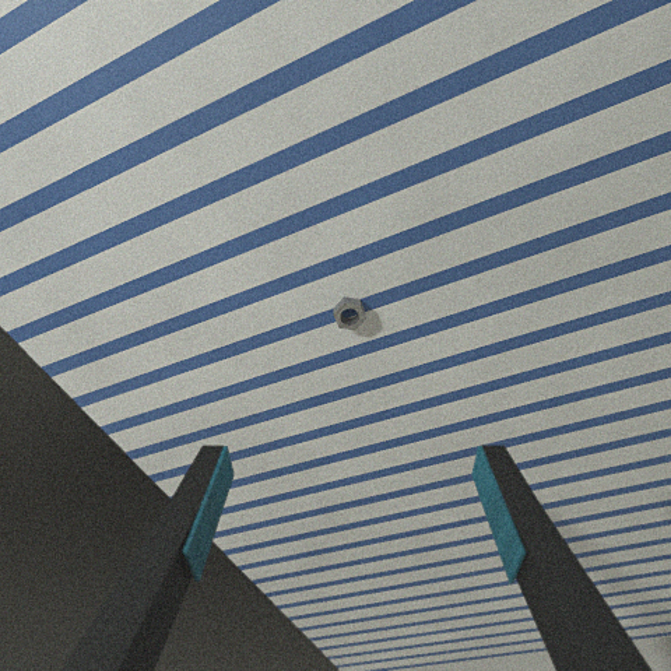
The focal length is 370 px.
(1) Please say if pixel (x=438, y=625) is on the left or right of the tool.
Solution: right
(2) To line the tool tip up with pixel (x=508, y=70), do you move up or down in the image?
Solution: up
(3) I need to point straight at pixel (x=666, y=108). How much left/right, how much up/down in m?
Solution: right by 0.135 m, then up by 0.094 m
(4) distance from fingertips to the nut in m?
Solution: 0.110 m
(5) Say whether pixel (x=508, y=70) is left of the gripper.
Solution: nope
